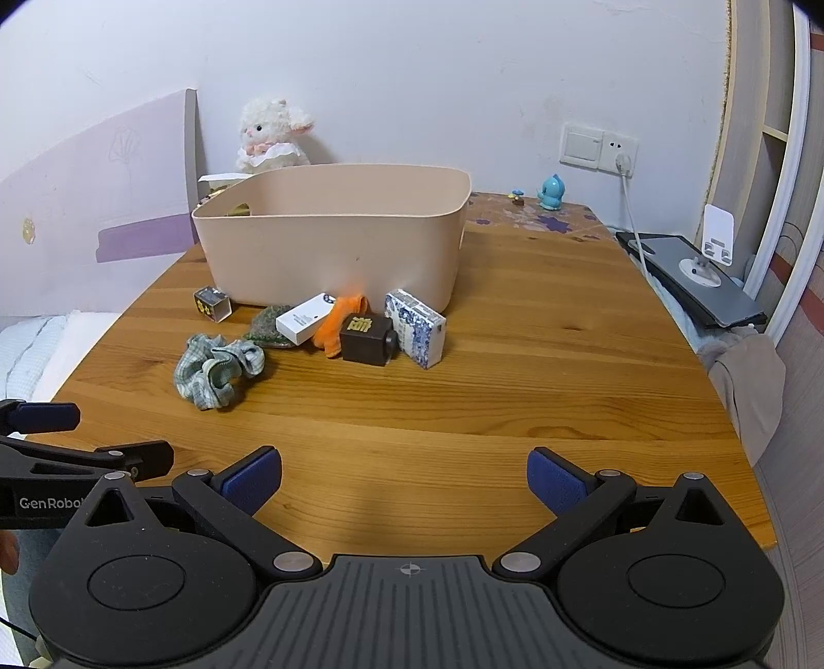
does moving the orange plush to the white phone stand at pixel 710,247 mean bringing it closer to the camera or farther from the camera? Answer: farther
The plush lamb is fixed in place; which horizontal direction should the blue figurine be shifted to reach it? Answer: left
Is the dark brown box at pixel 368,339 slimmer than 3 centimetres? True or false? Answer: False.
